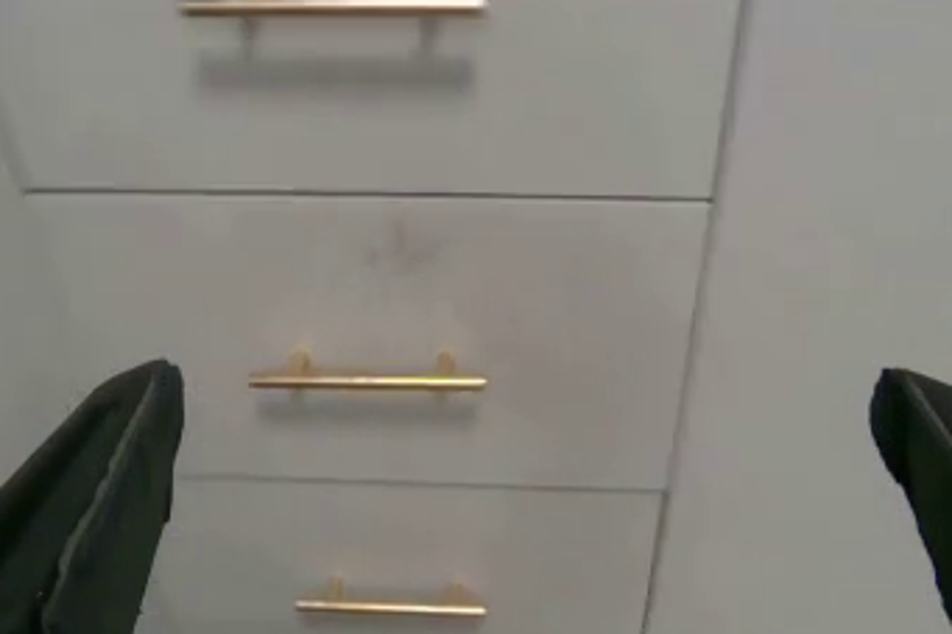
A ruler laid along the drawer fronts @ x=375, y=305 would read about 13.7 in.
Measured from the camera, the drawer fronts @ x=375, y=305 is 20.2 in away.
